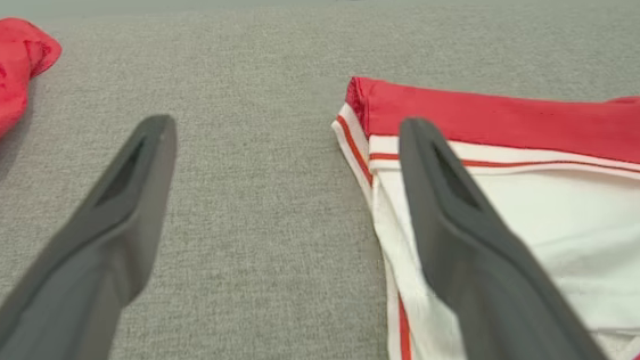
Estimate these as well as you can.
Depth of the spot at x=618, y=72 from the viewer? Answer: 366 mm
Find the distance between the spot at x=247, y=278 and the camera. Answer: 240 mm
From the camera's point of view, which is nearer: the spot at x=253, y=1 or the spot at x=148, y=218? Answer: the spot at x=148, y=218
